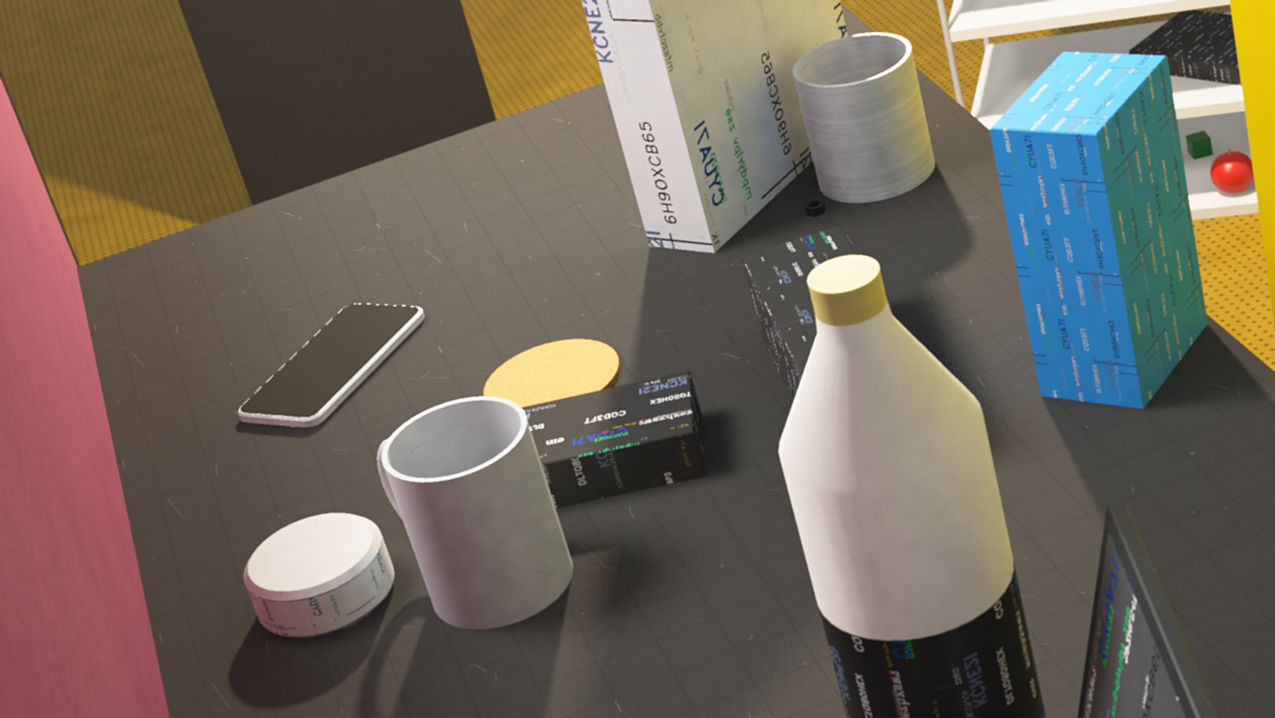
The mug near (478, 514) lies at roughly 1.38 m from the camera.
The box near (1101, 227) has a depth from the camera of 1.39 m.
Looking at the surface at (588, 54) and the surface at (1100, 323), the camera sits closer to the surface at (1100, 323).
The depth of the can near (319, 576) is 1.44 m.
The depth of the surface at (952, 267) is 1.64 m.
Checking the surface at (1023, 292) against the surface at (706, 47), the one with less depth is the surface at (1023, 292).
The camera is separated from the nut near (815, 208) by 1.75 m.
